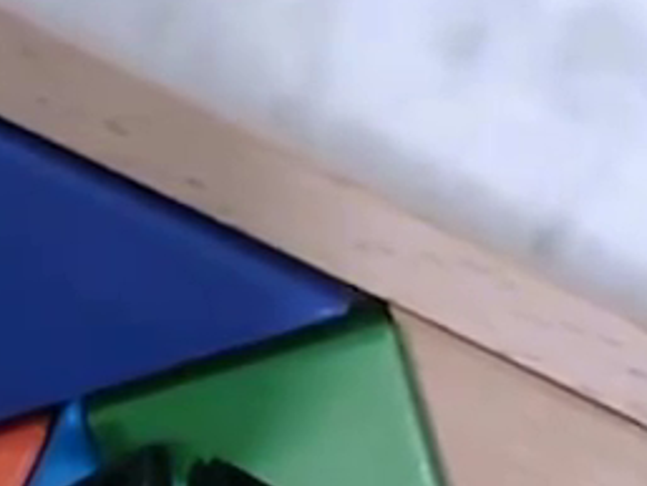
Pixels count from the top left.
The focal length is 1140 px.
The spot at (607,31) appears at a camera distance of 0.132 m.
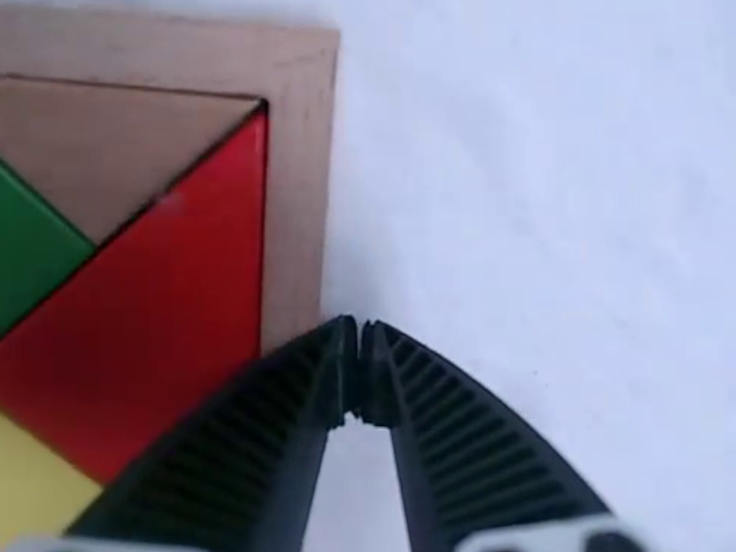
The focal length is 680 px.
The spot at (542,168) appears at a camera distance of 0.124 m.
